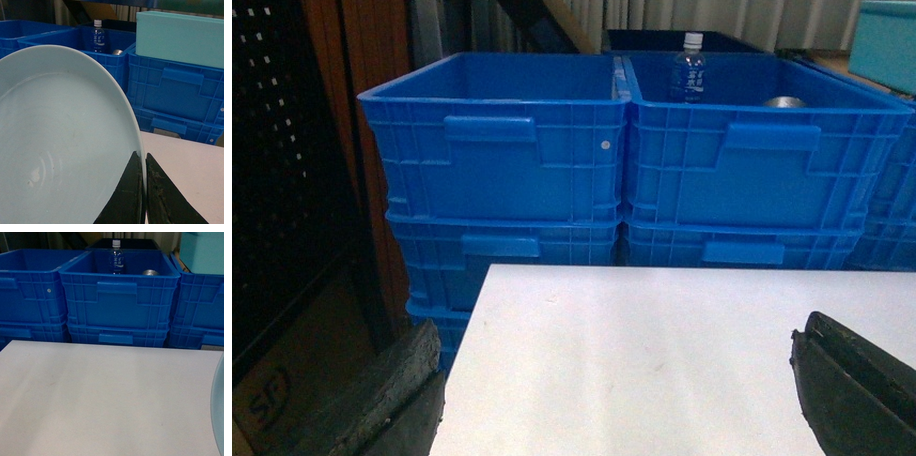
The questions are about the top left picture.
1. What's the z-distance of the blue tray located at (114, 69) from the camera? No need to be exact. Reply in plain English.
Looking through the camera, the blue tray located at (114, 69) is about 51 cm away.
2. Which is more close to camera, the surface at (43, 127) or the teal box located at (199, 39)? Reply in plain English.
Depth-wise, of the surface at (43, 127) and the teal box located at (199, 39), the nearer is the surface at (43, 127).
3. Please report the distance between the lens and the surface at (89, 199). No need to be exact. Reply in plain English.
From the viewpoint of this photo, the surface at (89, 199) is 11 cm away.
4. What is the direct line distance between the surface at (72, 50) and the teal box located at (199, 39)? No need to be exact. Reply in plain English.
A string stretched from the surface at (72, 50) to the teal box located at (199, 39) would measure 41 cm.
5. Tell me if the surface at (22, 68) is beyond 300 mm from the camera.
nope
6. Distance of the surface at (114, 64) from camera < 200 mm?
nope
